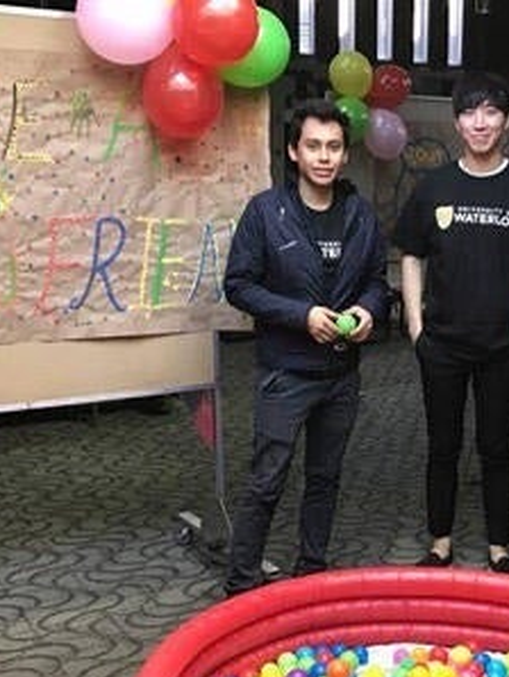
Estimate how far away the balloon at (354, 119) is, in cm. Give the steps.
Endpoints: (342, 97), (360, 141)
True size ≈ 30.6 cm
Size in the image = √((360 - 342)² + (141 - 97)²) = 48 px
Focal length ≈ 1000 px
Distance = focal length · true size / size in the image = 1000 · 30.6 / 48 = 637.5 cm
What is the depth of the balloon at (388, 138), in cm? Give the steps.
Endpoints: (386, 109), (386, 160)
True size ≈ 35.4 cm
Size in the image = 160 - 109 = 51 px
Distance = focal length · true size / size in the image = 1000 · 35.4 / 51 = 694.1 cm
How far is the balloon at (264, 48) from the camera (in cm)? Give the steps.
Endpoints: (274, 12), (232, 87)
True size ≈ 26.1 cm
Size in the image = √((274 - 232)² + (87 - 12)²) = 86 px
Distance = focal length · true size / size in the image = 1000 · 26.1 / 86 = 303.5 cm
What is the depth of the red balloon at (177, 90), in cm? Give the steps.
Endpoints: (176, 49), (176, 143)
True size ≈ 27.9 cm
Size in the image = 143 - 49 = 94 px
Distance = focal length · true size / size in the image = 1000 · 27.9 / 94 = 296.8 cm
